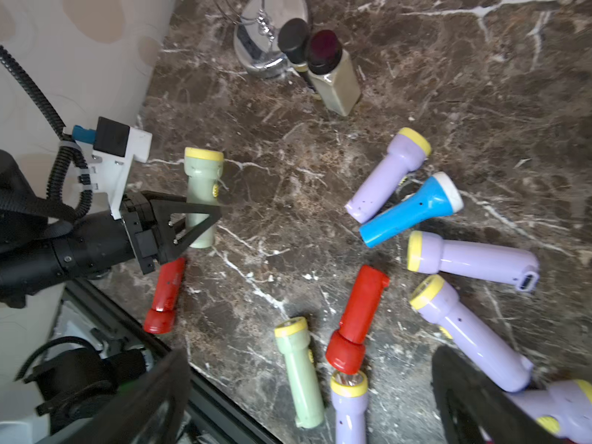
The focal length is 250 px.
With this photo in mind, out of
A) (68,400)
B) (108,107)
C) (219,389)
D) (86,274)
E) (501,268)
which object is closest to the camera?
(501,268)

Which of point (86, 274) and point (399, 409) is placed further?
point (399, 409)

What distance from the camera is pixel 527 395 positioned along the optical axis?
231 mm

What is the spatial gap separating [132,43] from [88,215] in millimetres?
494

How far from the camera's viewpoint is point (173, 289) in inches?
17.67

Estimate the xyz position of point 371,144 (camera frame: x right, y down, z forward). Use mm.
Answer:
(109, -103, 349)

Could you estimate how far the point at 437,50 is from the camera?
1.063ft

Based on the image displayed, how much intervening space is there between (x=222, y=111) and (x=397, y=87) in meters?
0.309

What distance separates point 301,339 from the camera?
1.066ft

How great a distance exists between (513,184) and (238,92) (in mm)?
441

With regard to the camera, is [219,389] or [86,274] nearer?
[86,274]

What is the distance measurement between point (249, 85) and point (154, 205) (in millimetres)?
286

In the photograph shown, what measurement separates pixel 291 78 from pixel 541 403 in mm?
492

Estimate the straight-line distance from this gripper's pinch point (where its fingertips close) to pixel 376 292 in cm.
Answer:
22.3

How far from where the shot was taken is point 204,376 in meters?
0.427

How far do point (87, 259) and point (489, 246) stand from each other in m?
0.411

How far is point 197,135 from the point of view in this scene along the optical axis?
1.610ft

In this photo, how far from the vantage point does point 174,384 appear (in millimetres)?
90

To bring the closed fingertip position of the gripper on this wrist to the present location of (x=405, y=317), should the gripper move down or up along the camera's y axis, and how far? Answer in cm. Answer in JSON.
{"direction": "down", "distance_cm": 6.2}

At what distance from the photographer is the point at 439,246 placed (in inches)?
10.42

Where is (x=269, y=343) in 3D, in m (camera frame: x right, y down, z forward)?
(-0.040, 0.172, 0.383)

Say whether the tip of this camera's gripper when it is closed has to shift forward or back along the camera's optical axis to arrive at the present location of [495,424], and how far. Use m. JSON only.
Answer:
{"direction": "back", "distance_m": 0.034}

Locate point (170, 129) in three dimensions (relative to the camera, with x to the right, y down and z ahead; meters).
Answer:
(-0.257, -0.177, 0.525)

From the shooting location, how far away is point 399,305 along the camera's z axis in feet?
1.025

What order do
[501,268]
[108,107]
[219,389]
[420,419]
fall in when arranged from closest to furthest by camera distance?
1. [501,268]
2. [420,419]
3. [219,389]
4. [108,107]

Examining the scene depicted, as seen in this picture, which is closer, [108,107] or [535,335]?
[535,335]

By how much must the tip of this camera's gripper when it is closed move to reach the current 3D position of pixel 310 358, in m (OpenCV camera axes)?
(0.014, 0.119, 0.235)
